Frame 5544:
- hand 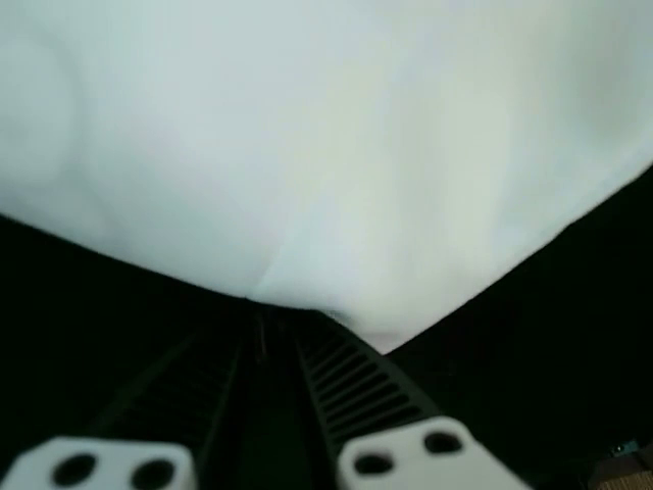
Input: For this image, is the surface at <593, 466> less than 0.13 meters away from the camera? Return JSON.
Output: {"result": false}
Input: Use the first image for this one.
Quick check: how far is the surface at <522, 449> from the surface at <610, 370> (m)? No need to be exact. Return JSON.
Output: {"result_m": 0.05}
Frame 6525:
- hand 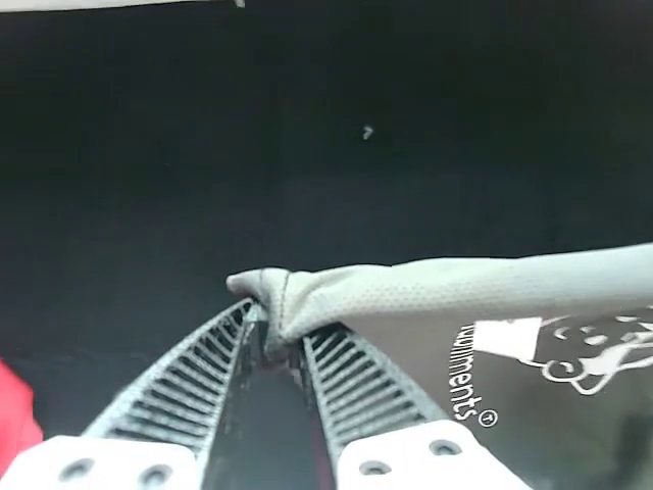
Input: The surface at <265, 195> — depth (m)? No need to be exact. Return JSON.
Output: {"result_m": 0.36}
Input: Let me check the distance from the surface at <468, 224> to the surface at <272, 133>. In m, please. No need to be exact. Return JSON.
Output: {"result_m": 0.17}
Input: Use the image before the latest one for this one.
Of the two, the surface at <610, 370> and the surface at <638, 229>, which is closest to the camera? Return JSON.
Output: {"result": "surface at <638, 229>"}
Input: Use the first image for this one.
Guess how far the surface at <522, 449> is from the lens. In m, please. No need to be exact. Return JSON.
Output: {"result_m": 0.17}
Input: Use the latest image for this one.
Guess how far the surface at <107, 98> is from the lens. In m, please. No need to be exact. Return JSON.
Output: {"result_m": 0.39}
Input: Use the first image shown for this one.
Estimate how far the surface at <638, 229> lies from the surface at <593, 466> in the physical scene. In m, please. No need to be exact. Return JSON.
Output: {"result_m": 0.11}
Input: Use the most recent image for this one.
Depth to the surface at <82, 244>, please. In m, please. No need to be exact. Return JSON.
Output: {"result_m": 0.38}
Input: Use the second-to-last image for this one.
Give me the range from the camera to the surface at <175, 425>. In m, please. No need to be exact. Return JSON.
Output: {"result_m": 0.09}
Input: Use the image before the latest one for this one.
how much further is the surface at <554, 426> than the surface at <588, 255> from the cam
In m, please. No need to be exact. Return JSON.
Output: {"result_m": 0.04}
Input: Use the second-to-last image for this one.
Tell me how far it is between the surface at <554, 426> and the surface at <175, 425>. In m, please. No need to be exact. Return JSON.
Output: {"result_m": 0.14}
